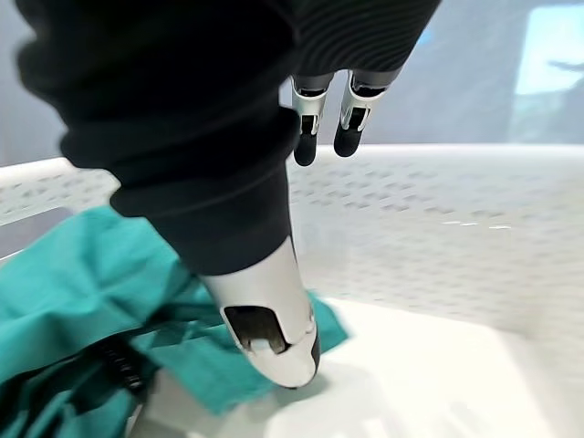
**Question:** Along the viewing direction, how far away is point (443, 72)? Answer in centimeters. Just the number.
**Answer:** 39.9

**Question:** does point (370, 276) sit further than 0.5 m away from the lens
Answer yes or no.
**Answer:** No

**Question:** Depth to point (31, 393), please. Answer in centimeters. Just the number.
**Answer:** 13.2

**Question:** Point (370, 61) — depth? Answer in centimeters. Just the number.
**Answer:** 9.1

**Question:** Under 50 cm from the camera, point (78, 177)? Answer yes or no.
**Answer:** Yes

